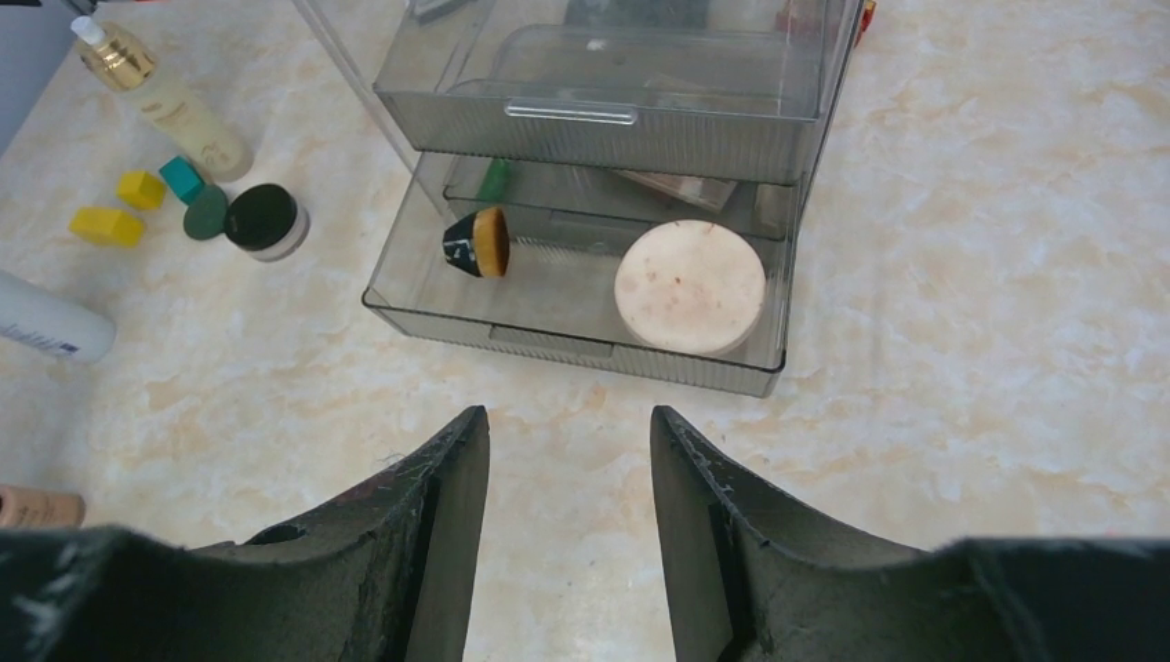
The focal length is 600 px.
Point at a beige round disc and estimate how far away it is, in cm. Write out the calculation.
Location: (689, 286)
Edge pixels: (617, 271), (763, 301)
Size in pixels = sqrt((763 - 617)**2 + (301 - 271)**2) = 149 px
Real size ~ 8.7 cm
Distance from the camera = focal length * real size / size in pixels = 600 * 8.7 / 149 = 35.0 cm
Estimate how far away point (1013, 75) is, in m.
0.454
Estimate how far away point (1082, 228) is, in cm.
39.7
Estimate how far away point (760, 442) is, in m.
0.379
